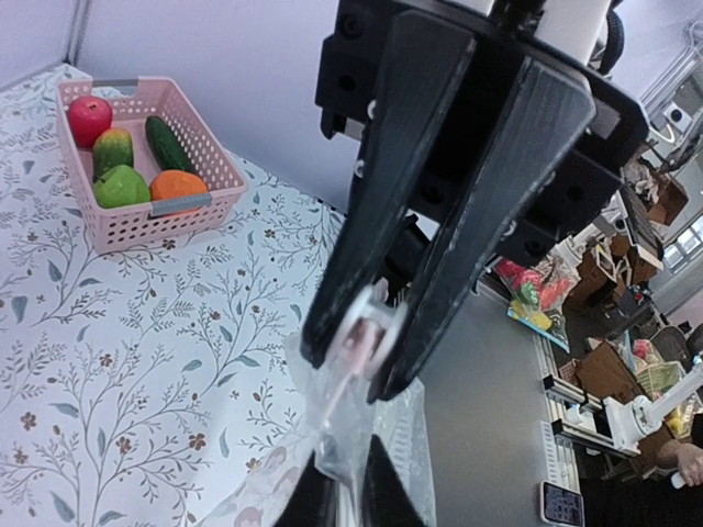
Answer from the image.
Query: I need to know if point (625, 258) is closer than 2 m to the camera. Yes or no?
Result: no
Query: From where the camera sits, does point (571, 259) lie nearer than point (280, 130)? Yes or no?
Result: no
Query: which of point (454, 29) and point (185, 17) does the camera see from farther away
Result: point (185, 17)
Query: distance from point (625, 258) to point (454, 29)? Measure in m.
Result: 4.760 m
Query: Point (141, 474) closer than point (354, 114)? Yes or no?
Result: no
